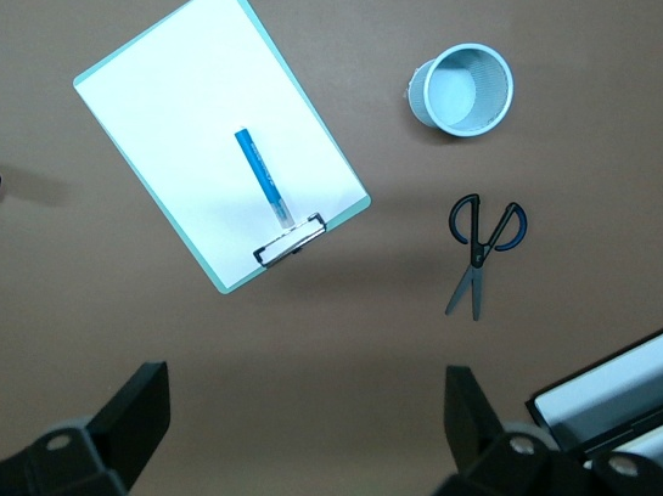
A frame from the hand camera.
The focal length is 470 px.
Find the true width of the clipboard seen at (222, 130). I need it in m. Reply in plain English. About 0.220 m.
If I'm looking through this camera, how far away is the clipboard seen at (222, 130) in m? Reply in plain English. That's 0.555 m.
